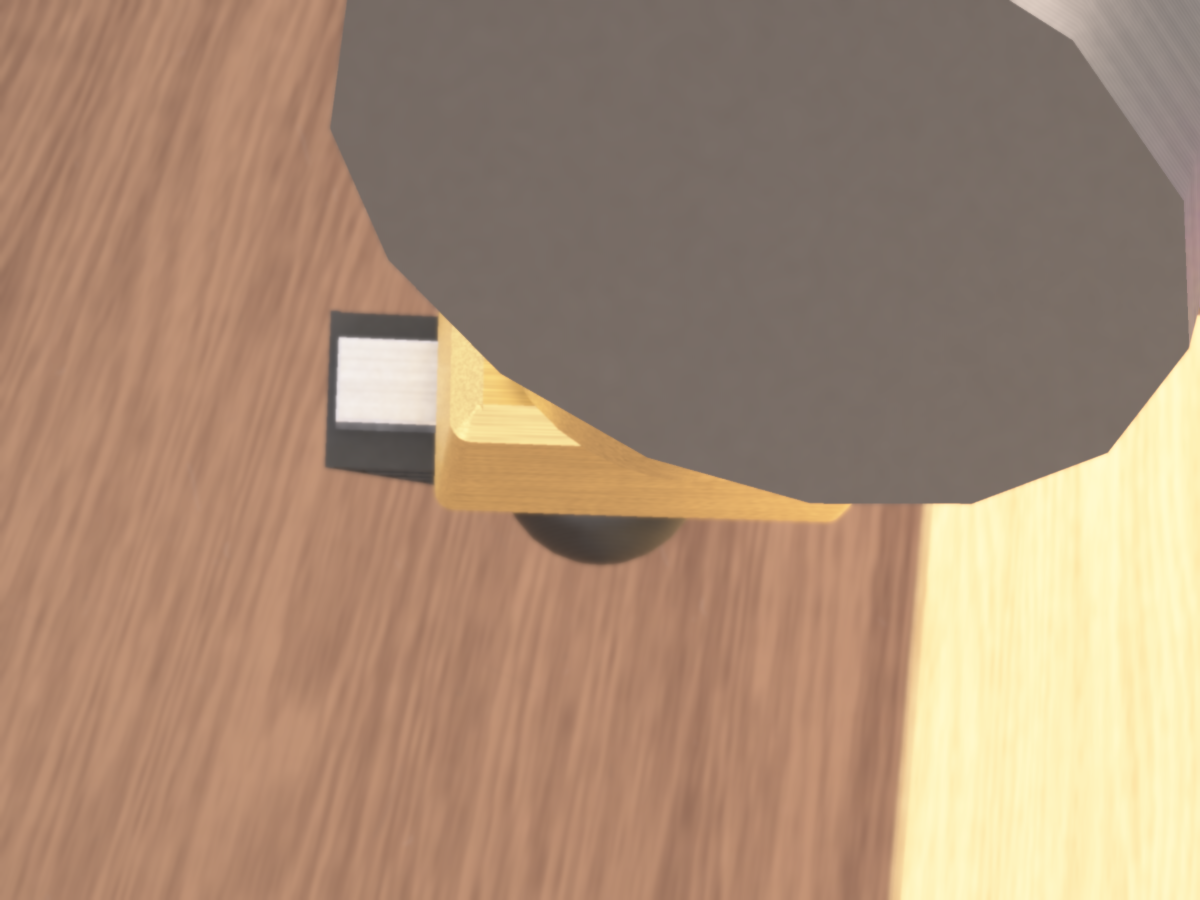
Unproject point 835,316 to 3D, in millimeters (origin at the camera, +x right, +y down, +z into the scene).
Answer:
(21, -12, 196)

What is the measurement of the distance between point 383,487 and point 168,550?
156 millimetres

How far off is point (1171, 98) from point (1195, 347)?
19.91 inches

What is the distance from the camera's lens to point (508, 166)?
19.5 centimetres

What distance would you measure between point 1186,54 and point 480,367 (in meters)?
0.15

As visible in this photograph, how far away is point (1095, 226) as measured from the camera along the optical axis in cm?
17.5

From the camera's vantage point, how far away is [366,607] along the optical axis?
4.806ft

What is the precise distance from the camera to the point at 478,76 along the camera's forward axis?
18.7cm

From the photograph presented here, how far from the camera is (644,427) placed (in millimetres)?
221

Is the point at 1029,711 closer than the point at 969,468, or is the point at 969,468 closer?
the point at 969,468

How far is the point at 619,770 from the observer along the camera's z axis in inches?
54.64

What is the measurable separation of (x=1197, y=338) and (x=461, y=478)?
0.39 metres

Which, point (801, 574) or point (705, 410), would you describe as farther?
point (801, 574)

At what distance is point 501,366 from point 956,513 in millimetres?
421

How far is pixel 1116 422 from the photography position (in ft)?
0.64

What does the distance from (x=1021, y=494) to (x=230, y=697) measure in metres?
0.89

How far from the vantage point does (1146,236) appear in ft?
0.57

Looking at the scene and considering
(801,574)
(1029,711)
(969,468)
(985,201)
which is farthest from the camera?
(801,574)

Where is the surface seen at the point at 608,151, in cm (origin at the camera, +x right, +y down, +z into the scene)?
(0.1, -2.6, 18.9)

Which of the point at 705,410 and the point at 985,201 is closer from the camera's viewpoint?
the point at 985,201

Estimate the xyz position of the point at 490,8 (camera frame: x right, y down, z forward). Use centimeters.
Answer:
(-0.9, -3.7, 17.9)

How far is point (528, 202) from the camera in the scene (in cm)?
19.8

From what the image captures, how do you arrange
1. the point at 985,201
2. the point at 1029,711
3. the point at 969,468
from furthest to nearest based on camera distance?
the point at 1029,711 > the point at 969,468 > the point at 985,201
